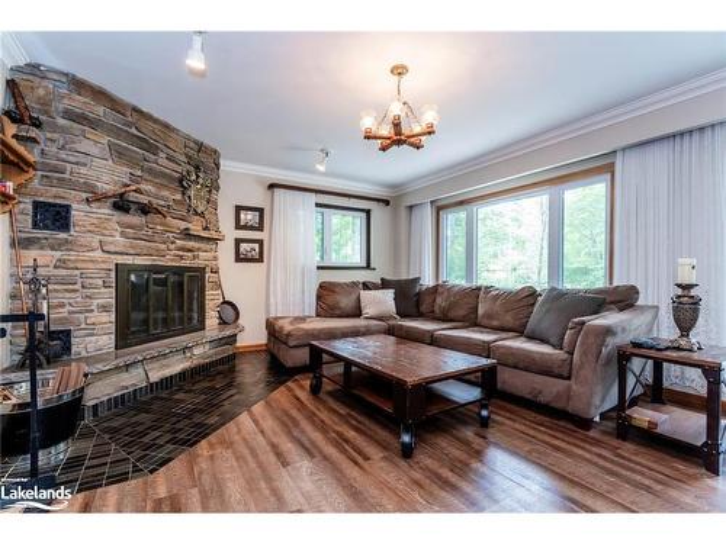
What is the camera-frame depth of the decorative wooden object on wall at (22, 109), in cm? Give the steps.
Edges: (7, 78), (38, 130)
True span parallel to the image plane ≈ 38.0 cm
Span in the image = √((38 - 7)² + (130 - 78)²) = 61 px
Focal length ≈ 340 px
Depth = focal length × true span / span in the image = 340 × 38.0 / 61 = 211.8 cm
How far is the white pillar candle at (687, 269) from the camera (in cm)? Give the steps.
Edges: (685, 257), (685, 284)
True span parallel to the image plane ≈ 15.7 cm
Span in the image = 284 - 257 = 27 px
Depth = focal length × true span / span in the image = 340 × 15.7 / 27 = 197.7 cm
